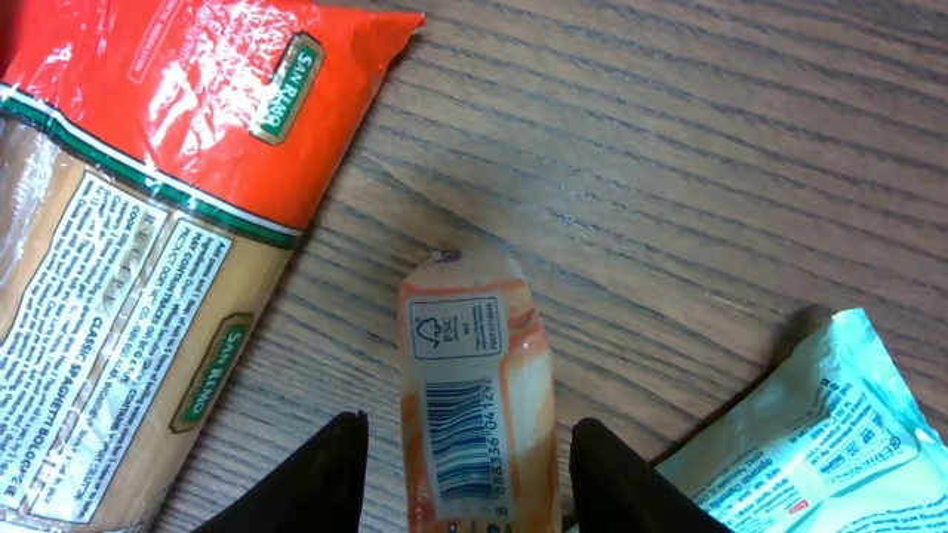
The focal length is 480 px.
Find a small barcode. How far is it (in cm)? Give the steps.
Position in the image: (455, 412)
Opposite edges: (431, 443), (488, 438)
Size in the image = sqrt((488 - 431)^2 + (443 - 438)^2) = 57 px
Actual size: about 1.1 cm
Depth = focal length * actual size / size in the image = 480 * 1.1 / 57 = 9.3 cm
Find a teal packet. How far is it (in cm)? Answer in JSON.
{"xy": [821, 459], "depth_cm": 11.4}
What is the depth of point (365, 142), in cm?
13.5
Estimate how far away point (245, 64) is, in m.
0.101
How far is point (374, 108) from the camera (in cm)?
13.5
